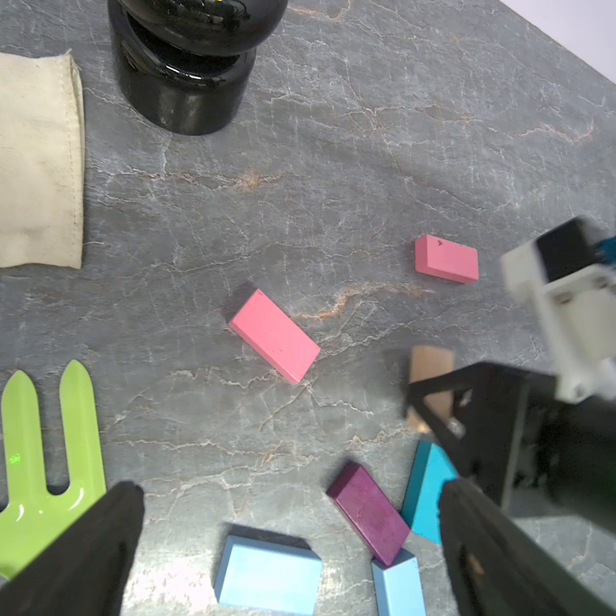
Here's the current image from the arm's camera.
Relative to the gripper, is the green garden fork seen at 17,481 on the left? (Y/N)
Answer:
Y
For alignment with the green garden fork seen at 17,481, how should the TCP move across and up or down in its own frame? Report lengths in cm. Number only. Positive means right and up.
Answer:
[-13.6, -6.7]
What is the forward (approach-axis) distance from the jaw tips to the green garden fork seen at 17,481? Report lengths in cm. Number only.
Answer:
5.7
